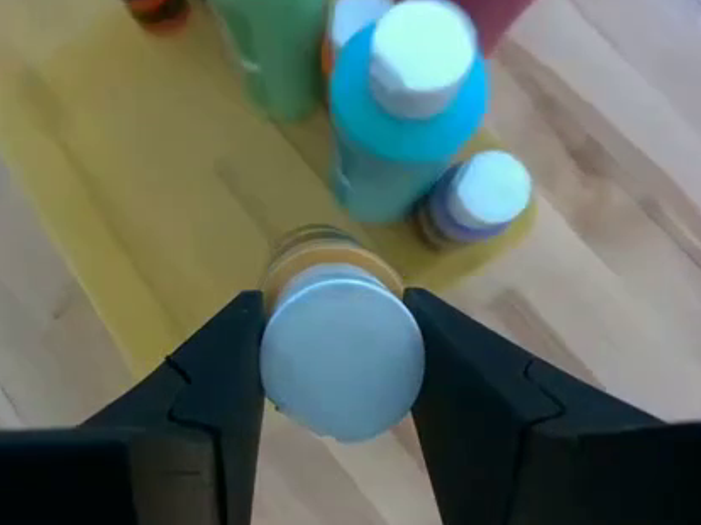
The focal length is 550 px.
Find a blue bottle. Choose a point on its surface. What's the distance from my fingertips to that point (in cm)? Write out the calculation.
Where the fingertips would meet: pixel (345, 317), depth: about 10.9 cm
Blue bottle: pixel (408, 93), depth: about 14.9 cm
Forward = object depth - fingertip depth = 14.9 - 10.9 = 4.0 cm
Right of the fingertips: about 2.1 cm
Down from the fingertips: about -5.3 cm
Total distance = sqrt(forward^2 + right^2 + down^2) = sqrt(4.0^2 + 2.1^2 + (-5.3)^2) = 7.0 cm
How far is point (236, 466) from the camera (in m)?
0.073
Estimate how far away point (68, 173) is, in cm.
32.1
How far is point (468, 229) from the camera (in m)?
0.223
